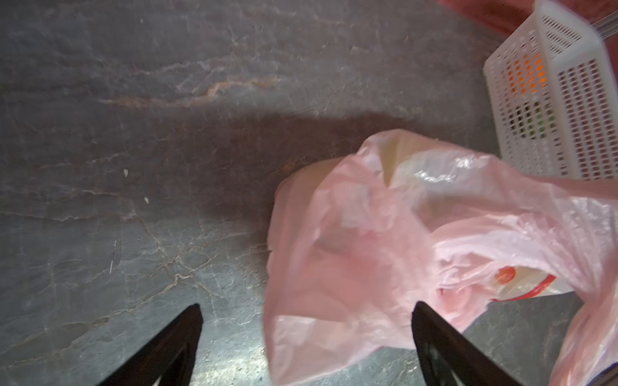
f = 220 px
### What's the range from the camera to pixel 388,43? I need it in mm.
361mm

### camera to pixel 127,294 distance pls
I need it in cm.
18.6cm

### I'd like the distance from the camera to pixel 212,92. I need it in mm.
240mm

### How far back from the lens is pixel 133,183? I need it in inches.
7.9in

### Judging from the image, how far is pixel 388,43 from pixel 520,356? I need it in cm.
54.2cm

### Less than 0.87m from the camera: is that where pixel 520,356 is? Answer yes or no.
yes

